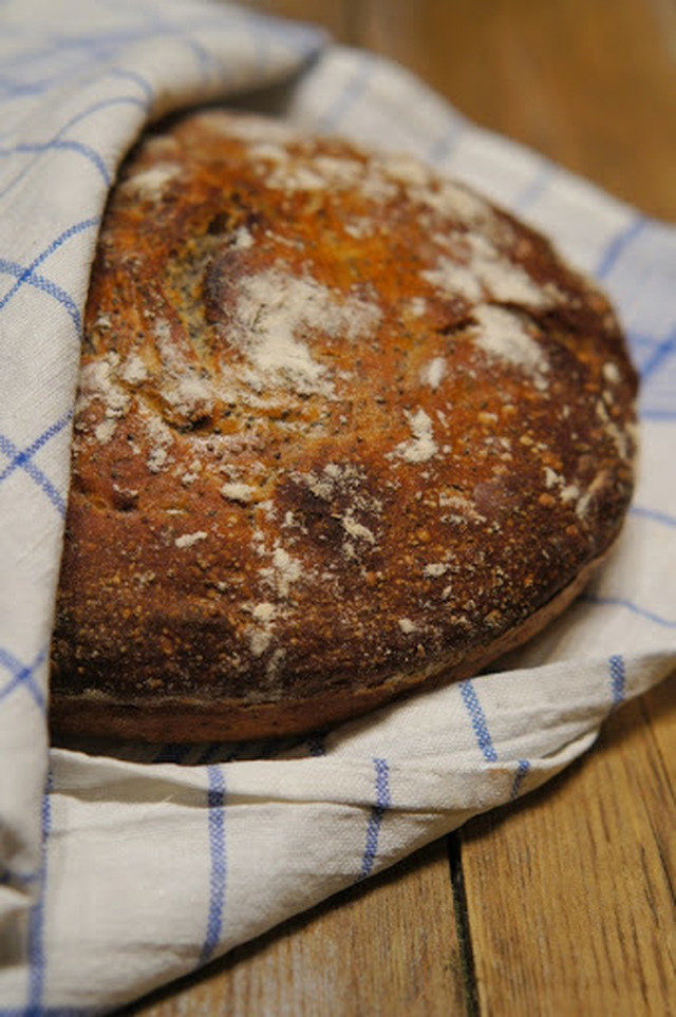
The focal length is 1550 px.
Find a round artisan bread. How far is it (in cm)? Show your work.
Pixel: (322, 437)
Opposite edges: (170, 737), (449, 184)
Apparent span = sqrt((449 - 170)^2 + (737 - 184)^2) = 619 px
True span ≈ 20.0 cm
Distance = focal length * true span / apparent span = 1550 * 20.0 / 619 = 50.1 cm
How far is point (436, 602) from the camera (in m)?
0.491
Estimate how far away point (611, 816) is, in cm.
51.8
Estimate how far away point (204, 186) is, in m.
0.542
